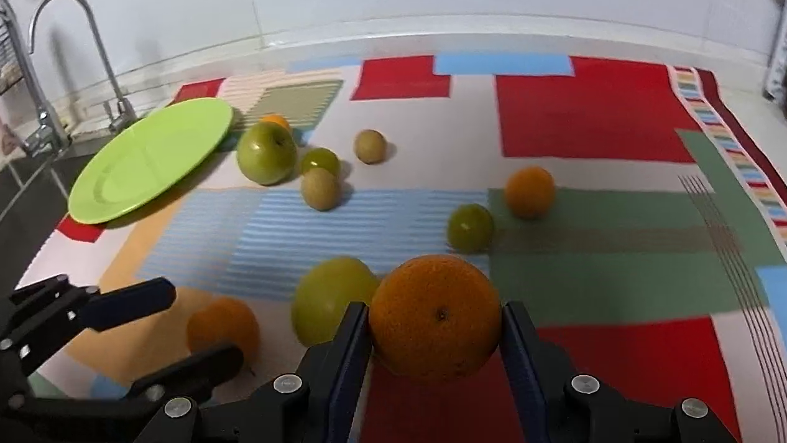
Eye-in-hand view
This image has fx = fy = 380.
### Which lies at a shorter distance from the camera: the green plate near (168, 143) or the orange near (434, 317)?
the orange

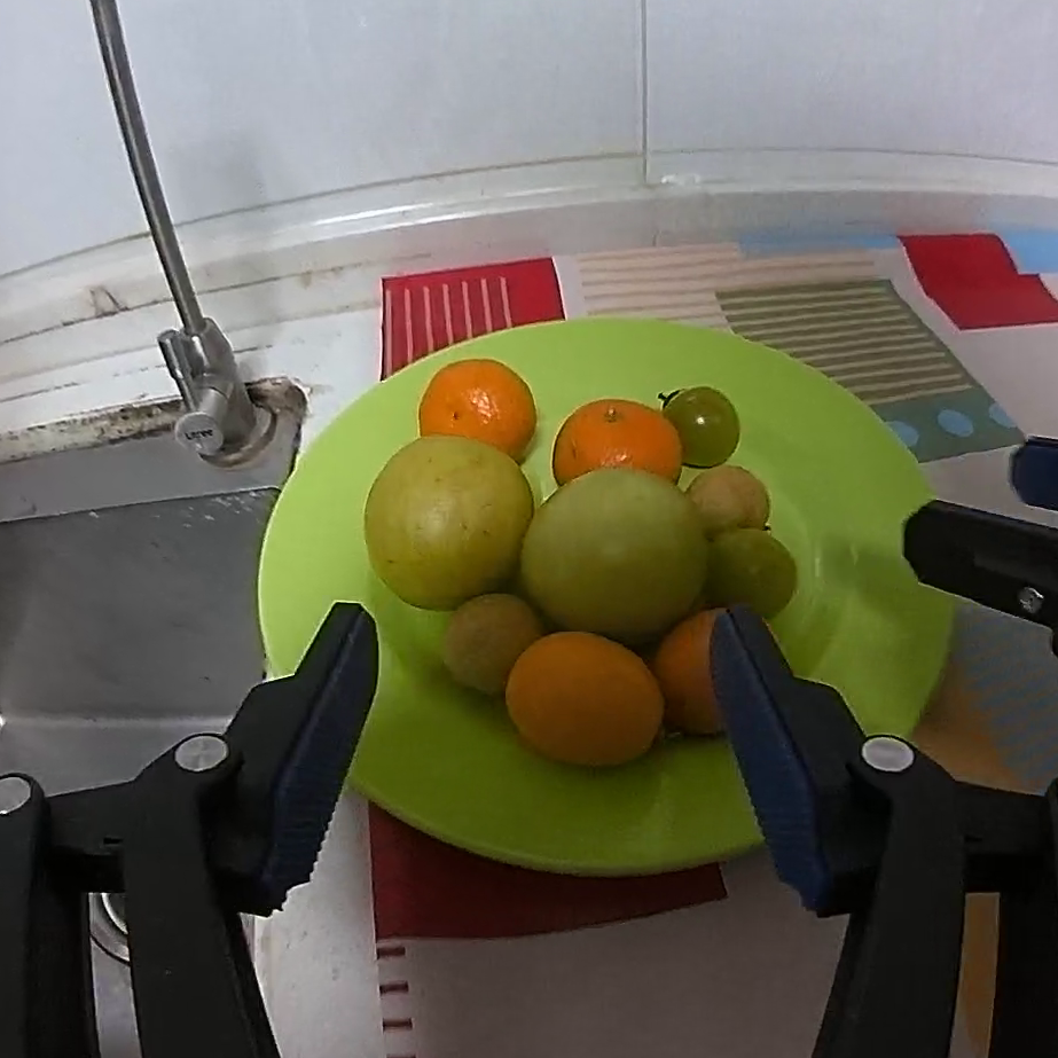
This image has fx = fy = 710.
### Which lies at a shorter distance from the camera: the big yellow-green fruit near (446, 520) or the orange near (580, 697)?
the orange

